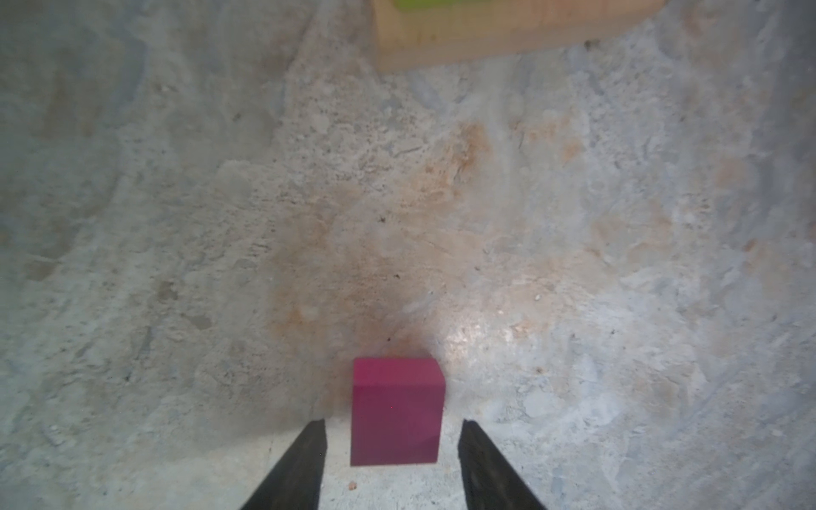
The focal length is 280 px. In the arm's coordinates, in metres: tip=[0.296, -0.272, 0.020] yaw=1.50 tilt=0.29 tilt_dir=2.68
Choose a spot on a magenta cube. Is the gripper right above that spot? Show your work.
Magenta cube: pixel (398, 410)
Spot straight below the gripper: (391, 437)
Gap right in the picture ≈ 0.001 m
Gap up in the picture ≈ 0.011 m
Picture right, in the arm's axes = (cos(yaw), sin(yaw)) = (cos(1.50), sin(1.50)) = (0.071, 0.997)
Picture up, in the arm's axes = (-sin(yaw), cos(yaw)) = (-0.997, 0.071)
Move = gap right × picture right + gap up × picture up = 0.001 × (0.071, 0.997) + 0.011 × (-0.997, 0.071) = (-0.011, 0.002) m
Goal = tip + move = (0.296, -0.272) + (-0.011, 0.002) = (0.285, -0.270) m
Length of the move = √((-0.011)² + 0.002²) = 0.011 m
Lined up (within 0.02 m)? 0.011 < 0.02, so yes
